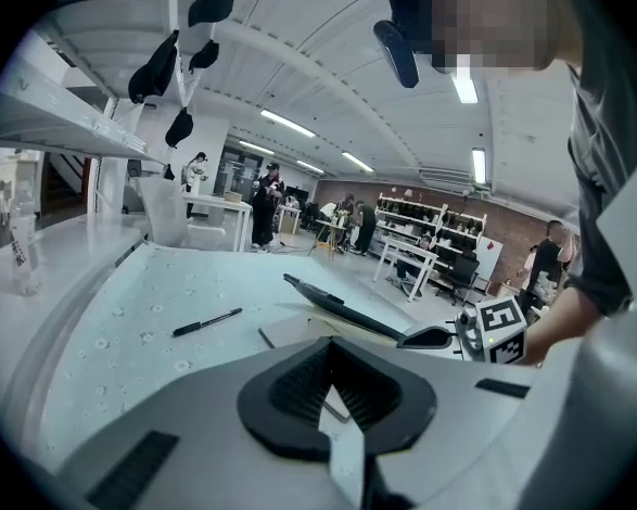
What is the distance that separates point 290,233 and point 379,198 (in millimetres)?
2942

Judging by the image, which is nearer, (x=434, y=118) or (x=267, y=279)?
(x=267, y=279)

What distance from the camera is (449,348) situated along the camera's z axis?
6.82 inches

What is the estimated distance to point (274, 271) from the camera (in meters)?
0.542

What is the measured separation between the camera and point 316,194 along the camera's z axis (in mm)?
5706

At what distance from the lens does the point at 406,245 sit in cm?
234.3

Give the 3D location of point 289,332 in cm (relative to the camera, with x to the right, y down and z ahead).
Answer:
(-5.6, 14.6, 29.1)

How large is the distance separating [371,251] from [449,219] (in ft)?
7.965

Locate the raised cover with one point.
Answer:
(341, 307)

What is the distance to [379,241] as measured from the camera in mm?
4854

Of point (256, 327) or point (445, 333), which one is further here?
point (256, 327)

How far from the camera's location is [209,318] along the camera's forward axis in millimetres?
271

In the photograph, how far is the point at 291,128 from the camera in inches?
141.75

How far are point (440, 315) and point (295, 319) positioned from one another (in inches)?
105.57

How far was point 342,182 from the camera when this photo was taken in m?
5.260

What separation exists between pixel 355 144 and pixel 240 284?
4.596 meters

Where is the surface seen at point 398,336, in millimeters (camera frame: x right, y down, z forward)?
(133, 138, 240)

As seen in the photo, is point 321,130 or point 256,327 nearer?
point 256,327
